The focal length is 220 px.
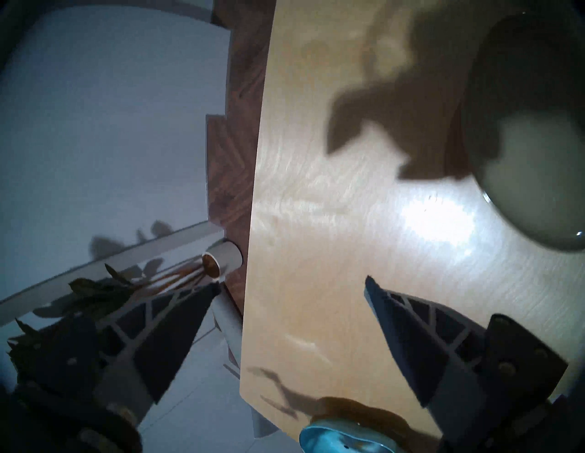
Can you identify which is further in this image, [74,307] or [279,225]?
[74,307]

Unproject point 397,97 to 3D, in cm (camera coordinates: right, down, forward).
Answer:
(10.0, -12.0, 19.0)

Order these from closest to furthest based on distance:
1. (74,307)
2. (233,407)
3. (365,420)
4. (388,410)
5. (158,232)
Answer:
(388,410) → (365,420) → (74,307) → (158,232) → (233,407)

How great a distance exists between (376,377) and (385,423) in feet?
0.41

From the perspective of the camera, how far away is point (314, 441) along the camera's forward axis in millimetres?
395

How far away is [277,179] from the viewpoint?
0.30 m

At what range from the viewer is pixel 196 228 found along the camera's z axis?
5.296ft

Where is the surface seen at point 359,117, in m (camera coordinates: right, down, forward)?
(0.071, -0.111, 0.214)

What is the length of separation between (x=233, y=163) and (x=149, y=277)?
867mm

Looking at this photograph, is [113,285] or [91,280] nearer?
[91,280]

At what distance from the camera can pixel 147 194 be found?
1287 mm

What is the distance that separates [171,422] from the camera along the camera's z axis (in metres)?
1.71

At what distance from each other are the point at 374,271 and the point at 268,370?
0.38 m

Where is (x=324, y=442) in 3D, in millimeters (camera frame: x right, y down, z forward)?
(74, 457, 396)

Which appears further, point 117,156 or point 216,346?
point 216,346

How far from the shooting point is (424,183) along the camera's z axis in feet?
0.66

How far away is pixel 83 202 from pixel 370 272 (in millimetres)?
1387

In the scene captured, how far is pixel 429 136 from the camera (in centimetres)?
18.6

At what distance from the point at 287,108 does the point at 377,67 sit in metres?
0.11

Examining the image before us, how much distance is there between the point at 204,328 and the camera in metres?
2.20

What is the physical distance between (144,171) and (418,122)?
142.6 cm

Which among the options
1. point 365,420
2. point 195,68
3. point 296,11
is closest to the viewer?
point 296,11

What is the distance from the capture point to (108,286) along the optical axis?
1025 mm
